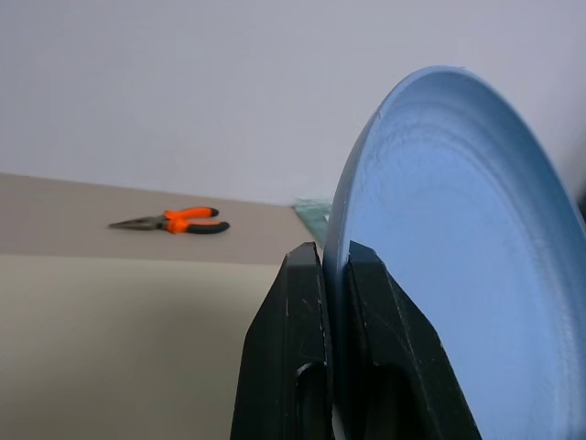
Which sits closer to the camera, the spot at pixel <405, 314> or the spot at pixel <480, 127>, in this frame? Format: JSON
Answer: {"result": "spot at pixel <405, 314>"}
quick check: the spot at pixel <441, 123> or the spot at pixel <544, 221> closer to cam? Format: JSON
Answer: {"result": "spot at pixel <441, 123>"}
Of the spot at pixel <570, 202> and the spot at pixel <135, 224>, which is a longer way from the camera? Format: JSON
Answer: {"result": "spot at pixel <135, 224>"}
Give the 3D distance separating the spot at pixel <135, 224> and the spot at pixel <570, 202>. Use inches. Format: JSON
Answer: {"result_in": 18.0}
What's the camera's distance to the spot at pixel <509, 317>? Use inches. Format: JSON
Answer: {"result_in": 7.1}
